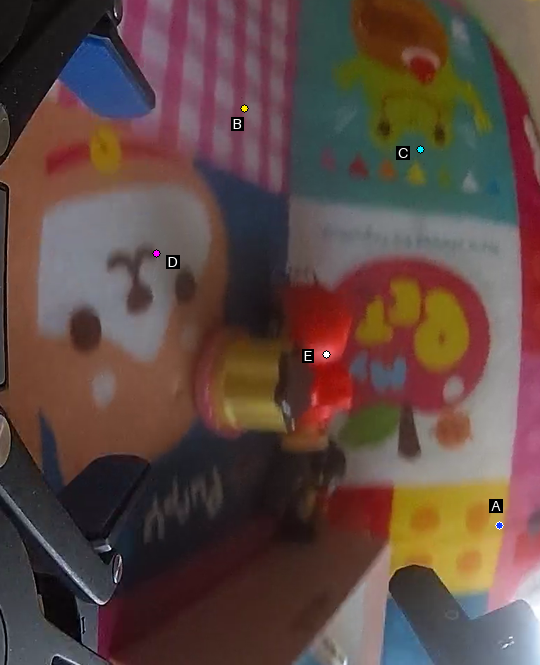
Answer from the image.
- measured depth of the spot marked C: 35.9 cm
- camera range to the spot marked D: 22.3 cm
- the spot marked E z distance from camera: 28.9 cm
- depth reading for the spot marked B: 28.2 cm
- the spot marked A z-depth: 37.7 cm
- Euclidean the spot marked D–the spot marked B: 11.6 cm
